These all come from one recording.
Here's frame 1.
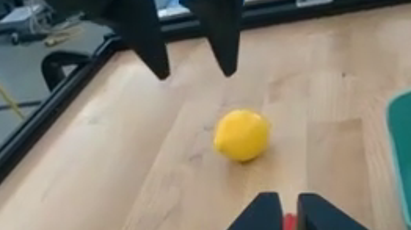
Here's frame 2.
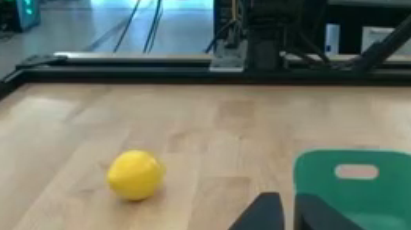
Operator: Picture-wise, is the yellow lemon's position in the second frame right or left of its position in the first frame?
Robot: Left
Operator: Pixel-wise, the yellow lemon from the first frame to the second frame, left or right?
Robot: Left
